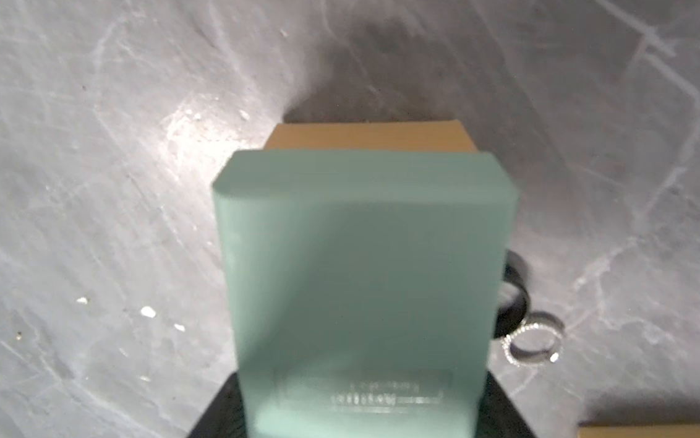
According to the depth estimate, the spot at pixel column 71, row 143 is 11.5 cm from the camera.
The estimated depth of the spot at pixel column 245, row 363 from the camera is 8.5 cm.
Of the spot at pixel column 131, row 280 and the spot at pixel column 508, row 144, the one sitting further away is the spot at pixel column 131, row 280.
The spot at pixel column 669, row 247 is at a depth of 12.4 cm.
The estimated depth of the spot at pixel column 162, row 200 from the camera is 12.2 cm.
